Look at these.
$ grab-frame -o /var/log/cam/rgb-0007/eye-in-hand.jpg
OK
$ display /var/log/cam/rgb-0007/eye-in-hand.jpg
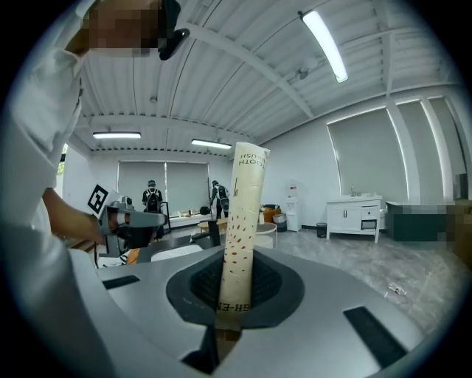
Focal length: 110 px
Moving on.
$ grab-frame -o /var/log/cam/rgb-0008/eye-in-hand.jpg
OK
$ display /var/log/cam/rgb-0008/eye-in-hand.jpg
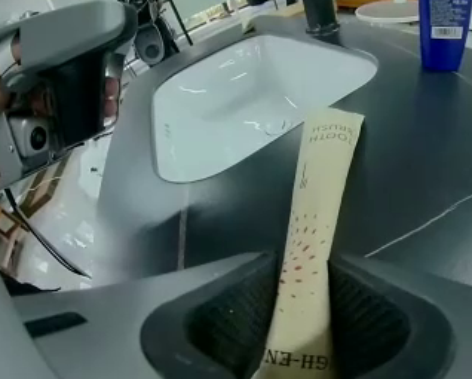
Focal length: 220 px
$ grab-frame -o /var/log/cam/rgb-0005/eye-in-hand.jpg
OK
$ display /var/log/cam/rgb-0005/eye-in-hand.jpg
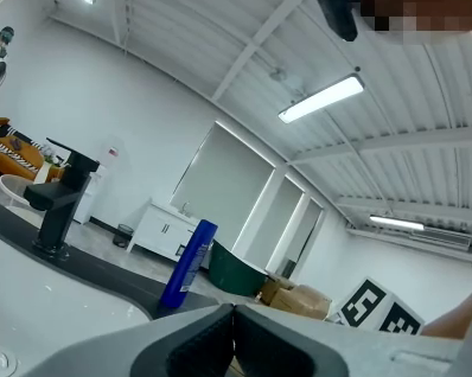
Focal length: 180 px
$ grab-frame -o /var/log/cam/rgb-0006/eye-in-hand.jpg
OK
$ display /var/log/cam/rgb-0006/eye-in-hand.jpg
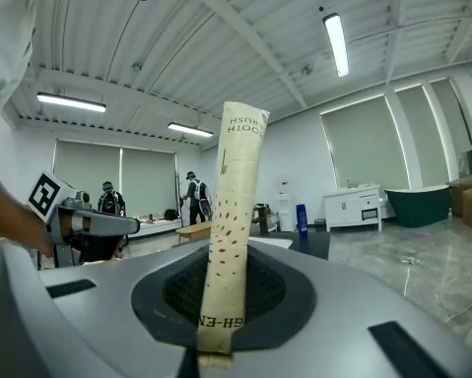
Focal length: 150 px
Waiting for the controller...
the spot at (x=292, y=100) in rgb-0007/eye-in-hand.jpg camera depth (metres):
1.86
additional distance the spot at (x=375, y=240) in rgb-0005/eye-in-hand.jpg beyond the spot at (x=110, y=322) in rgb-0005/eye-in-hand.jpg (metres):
3.96
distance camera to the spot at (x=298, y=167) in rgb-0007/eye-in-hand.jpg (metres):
2.77
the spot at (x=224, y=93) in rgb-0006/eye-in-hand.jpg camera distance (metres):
2.49
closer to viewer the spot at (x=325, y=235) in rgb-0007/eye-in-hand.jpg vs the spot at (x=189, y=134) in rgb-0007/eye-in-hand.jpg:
spot at (x=325, y=235) in rgb-0007/eye-in-hand.jpg
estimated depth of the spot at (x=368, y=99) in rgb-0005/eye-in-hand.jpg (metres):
1.77
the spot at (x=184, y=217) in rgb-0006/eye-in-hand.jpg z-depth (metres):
4.53
